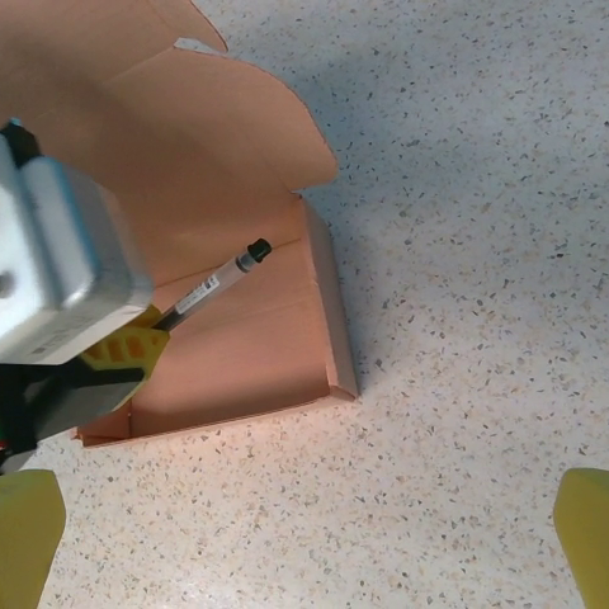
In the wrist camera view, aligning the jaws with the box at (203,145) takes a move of 4 cm left and 4 cm up.
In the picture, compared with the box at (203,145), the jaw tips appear lower.
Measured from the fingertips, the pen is 13 cm away.
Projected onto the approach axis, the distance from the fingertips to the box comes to 16 cm.
